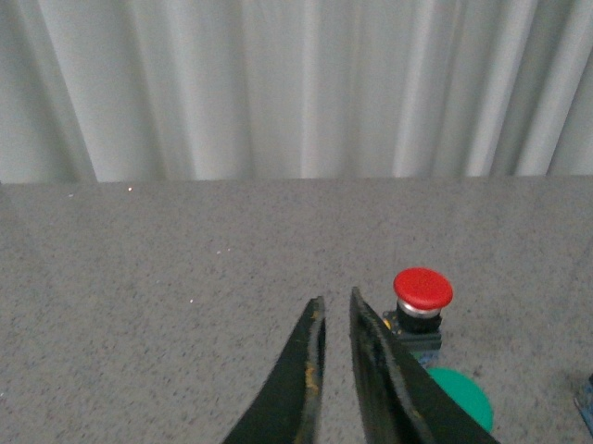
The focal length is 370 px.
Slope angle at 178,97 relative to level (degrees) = 88
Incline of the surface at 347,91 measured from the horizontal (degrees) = 88
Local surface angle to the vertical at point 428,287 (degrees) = 86
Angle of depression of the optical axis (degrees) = 30
